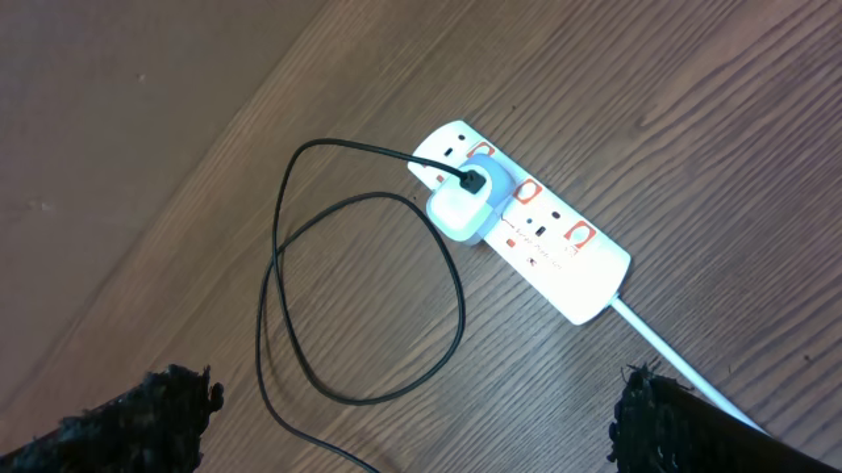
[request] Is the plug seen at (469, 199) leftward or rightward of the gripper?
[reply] right
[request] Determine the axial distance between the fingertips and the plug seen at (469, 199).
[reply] 24.0 centimeters
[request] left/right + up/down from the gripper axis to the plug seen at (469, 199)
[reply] right: 3.8 centimeters; down: 4.1 centimeters
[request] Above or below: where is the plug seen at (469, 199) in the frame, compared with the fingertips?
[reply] above
